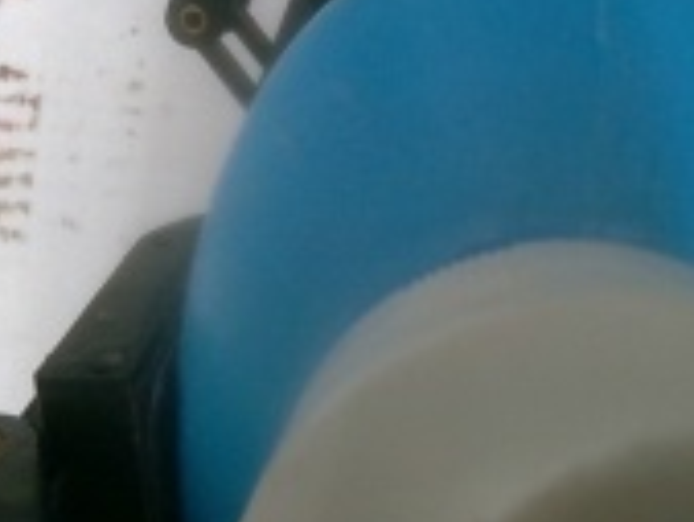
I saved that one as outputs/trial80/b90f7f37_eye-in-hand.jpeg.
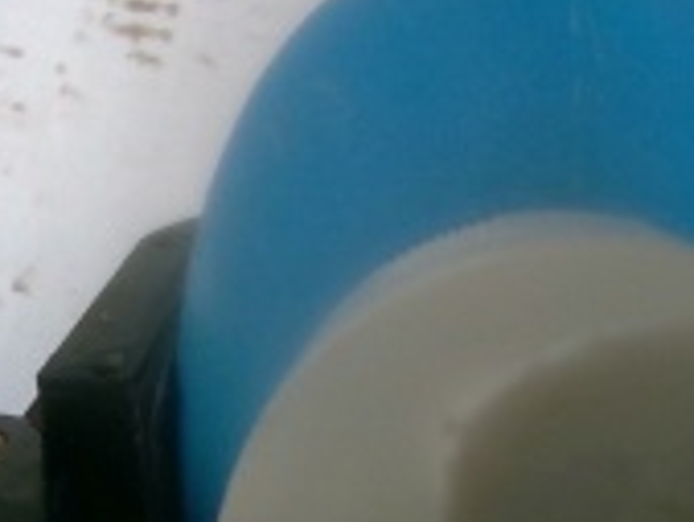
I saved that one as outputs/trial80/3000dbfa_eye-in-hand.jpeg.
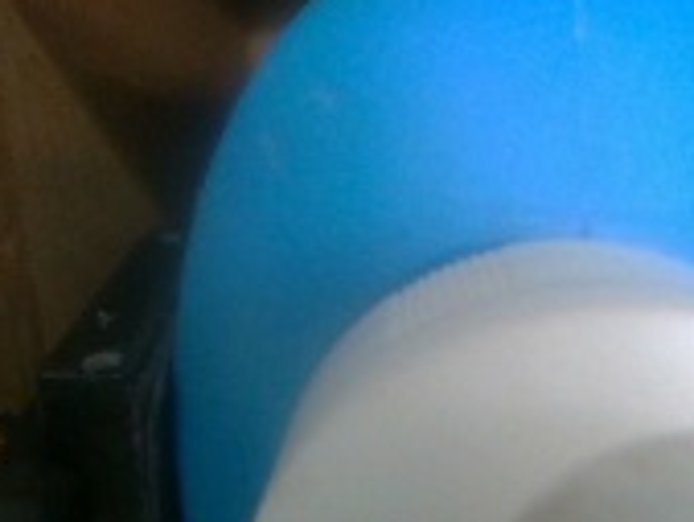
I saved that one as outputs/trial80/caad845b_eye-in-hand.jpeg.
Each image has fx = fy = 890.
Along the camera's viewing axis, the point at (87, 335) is 8.0cm out.
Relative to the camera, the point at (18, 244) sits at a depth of 8.3cm.
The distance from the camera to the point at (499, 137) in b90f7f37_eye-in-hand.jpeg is 7.0cm.
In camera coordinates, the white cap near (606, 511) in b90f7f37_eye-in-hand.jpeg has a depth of 5.0cm.
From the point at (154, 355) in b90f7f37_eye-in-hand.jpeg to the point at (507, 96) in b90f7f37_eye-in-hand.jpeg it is 3.9cm.
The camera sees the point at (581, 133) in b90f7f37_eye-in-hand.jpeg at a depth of 6.9cm.
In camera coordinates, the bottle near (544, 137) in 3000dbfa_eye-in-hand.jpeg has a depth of 6.9cm.
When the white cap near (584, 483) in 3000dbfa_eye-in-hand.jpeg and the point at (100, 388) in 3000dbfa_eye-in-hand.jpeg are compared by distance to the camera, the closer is the white cap near (584, 483) in 3000dbfa_eye-in-hand.jpeg.
